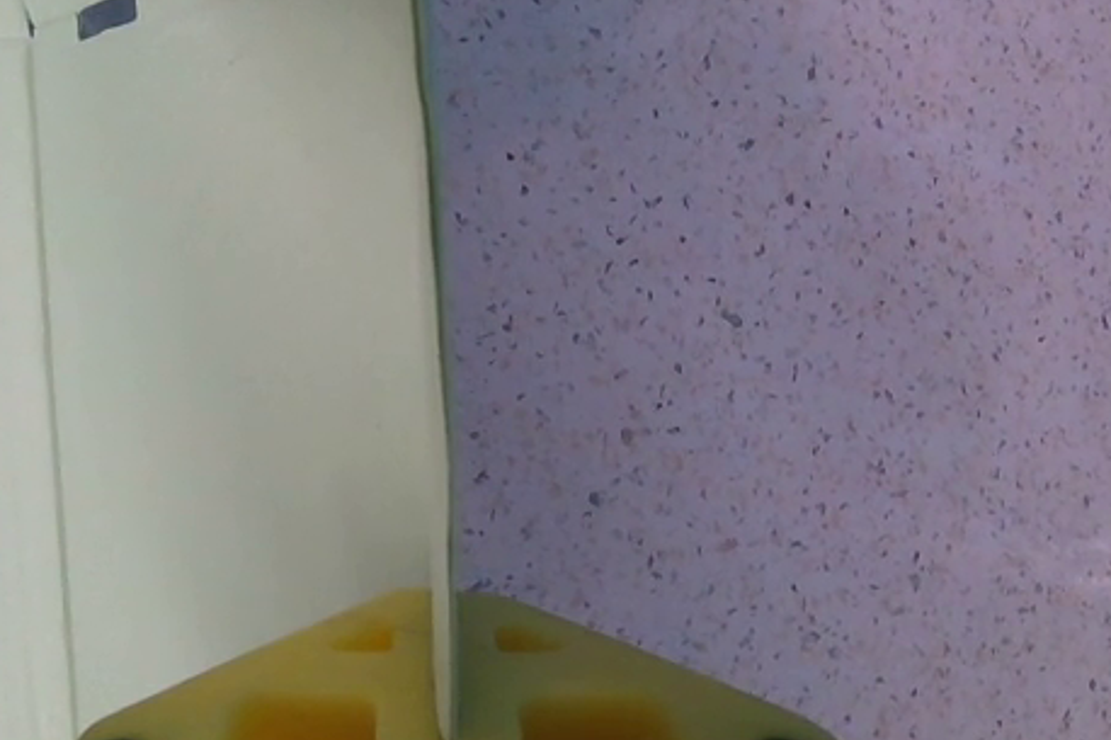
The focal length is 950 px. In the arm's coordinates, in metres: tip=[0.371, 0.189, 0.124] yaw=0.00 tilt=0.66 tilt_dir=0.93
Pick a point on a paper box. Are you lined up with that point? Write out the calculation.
Paper box: pixel (49, 411)
Spot straight below the gripper: (213, 486)
Error right in the image ≈ -0.032 m
Error up in the image ≈ 0.016 m
Image right, in the arm's axes = (cos(yaw), sin(yaw)) = (cos(0.00), sin(0.00)) = (1.000, 0.000)
Image up, in the arm's axes = (-sin(yaw), cos(yaw)) = (0.000, 1.000)
Move = error right × image right + error up × image up = -0.032 × (1.000, 0.000) + 0.016 × (0.000, 1.000) = (-0.032, 0.016) m
Goal = tip + move = (0.371, 0.189) + (-0.032, 0.016) = (0.339, 0.205) m
Distance to move = √((-0.032)² + 0.016²) = 0.036 m
Lined up (within 0.02 m)? 0.036 ≥ 0.02, so no
